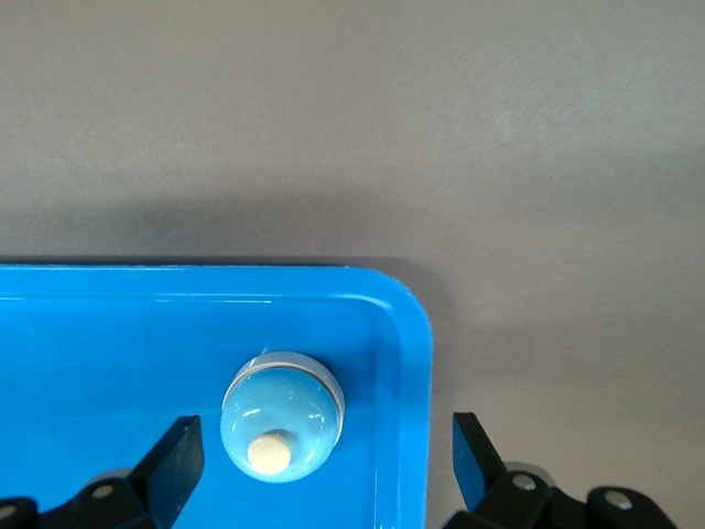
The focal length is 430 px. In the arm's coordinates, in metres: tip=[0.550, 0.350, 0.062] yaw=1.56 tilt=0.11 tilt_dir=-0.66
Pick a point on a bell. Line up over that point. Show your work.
Bell: at (283, 417)
Going straight down, the gripper lands at: (341, 354)
Gap right in the image ≈ -0.024 m
Gap up in the image ≈ -0.016 m
Image right, in the arm's axes = (cos(yaw), sin(yaw)) = (cos(1.56), sin(1.56)) = (0.011, 1.000)
Image up, in the arm's axes = (-sin(yaw), cos(yaw)) = (-1.000, 0.011)
Move = gap right × image right + gap up × image up = -0.024 × (0.011, 1.000) + (-0.016) × (-1.000, 0.011) = (0.016, -0.024) m
Goal = tip + move = (0.550, 0.350) + (0.016, -0.024) = (0.566, 0.326) m
Distance to move = √(0.016² + (-0.024)²) = 0.029 m
Already lined up (within 0.02 m)? 0.029 ≥ 0.02, so no
